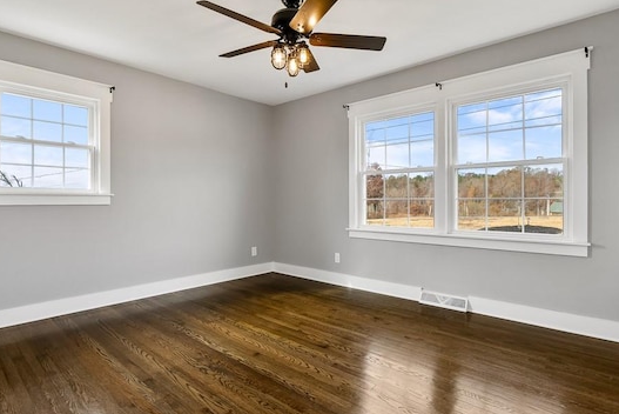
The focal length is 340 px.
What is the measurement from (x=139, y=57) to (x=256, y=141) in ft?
6.68

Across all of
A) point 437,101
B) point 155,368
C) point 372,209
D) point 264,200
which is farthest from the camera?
point 264,200

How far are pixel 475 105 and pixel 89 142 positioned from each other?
13.6 feet

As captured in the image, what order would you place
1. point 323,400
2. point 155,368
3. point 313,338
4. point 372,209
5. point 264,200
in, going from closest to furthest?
point 323,400
point 155,368
point 313,338
point 372,209
point 264,200

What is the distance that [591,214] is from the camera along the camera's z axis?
2.84m

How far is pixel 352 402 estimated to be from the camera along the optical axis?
195 cm

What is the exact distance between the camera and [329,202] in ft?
15.7

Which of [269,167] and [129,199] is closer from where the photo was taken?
[129,199]

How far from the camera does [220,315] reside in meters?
3.43

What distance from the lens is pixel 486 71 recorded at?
3375 mm

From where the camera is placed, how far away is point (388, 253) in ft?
13.7

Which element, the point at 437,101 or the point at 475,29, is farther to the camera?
the point at 437,101

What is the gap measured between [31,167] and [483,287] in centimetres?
463

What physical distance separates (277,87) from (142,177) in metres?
2.08

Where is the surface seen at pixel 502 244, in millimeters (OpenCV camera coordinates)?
(1889, 363, 3297)

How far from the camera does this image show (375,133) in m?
4.40

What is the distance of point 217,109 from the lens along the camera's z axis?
479 cm

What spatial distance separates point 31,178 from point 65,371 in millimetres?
1986

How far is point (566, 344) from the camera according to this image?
8.87ft

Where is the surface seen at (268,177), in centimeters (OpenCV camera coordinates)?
(-66, -49, 550)

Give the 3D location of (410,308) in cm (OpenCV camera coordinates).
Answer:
(108, 109, 362)

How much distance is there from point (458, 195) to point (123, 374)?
11.2 feet

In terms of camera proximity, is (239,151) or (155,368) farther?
(239,151)
